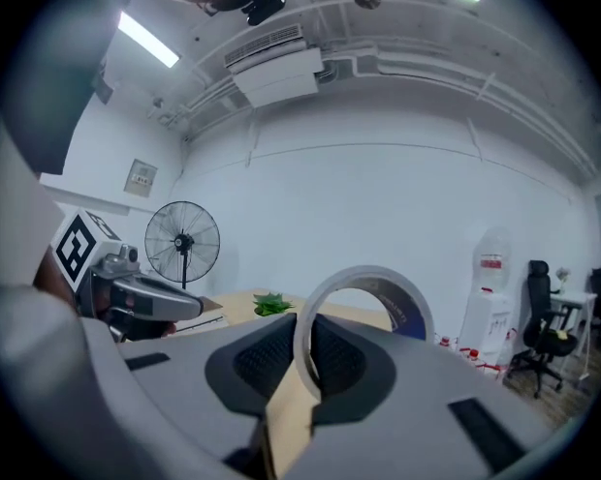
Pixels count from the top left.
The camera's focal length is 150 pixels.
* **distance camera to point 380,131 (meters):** 1.18
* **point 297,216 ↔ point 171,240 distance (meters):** 1.28
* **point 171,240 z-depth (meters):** 1.18
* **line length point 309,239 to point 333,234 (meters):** 0.22
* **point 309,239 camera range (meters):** 1.29
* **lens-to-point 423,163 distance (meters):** 1.02
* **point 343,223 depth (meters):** 1.21
